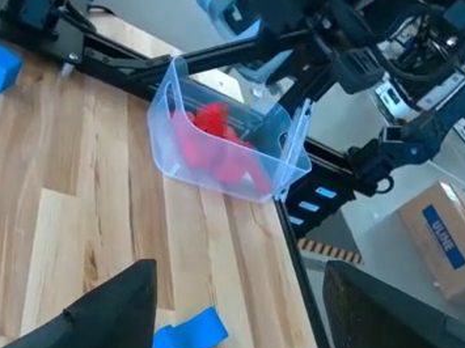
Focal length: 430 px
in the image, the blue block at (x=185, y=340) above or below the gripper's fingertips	below
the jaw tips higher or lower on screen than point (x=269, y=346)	higher
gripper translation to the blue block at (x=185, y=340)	left by 0.031 meters, down by 0.167 meters and forward by 0.195 meters
